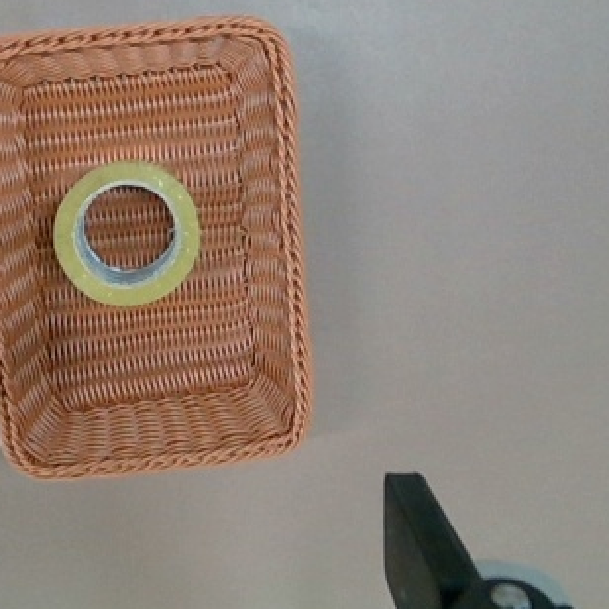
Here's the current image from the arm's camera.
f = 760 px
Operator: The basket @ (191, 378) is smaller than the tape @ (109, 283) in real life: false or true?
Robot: false
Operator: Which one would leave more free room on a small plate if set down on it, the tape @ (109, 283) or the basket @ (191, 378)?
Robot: the tape
